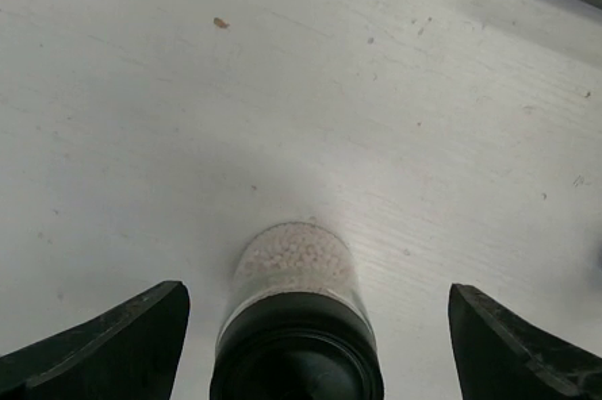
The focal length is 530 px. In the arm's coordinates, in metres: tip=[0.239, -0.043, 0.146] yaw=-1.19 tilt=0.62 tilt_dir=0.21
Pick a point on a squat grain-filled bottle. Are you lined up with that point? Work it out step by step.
Squat grain-filled bottle: at (298, 350)
Going straight down, the gripper lands at: (296, 197)
Error right in the image ≈ -0.005 m
Error up in the image ≈ -0.028 m
Image right, in the arm's axes = (cos(yaw), sin(yaw)) = (cos(-1.19), sin(-1.19)) = (0.372, -0.928)
Image up, in the arm's axes = (-sin(yaw), cos(yaw)) = (0.928, 0.372)
Move = error right × image right + error up × image up = -0.005 × (0.372, -0.928) + (-0.028) × (0.928, 0.372) = (-0.028, -0.006) m
Goal = tip + move = (0.239, -0.043) + (-0.028, -0.006) = (0.211, -0.049) m
Distance to move = √((-0.028)² + (-0.006)²) = 0.029 m
Lined up (within 0.02 m)? 0.029 ≥ 0.02, so no
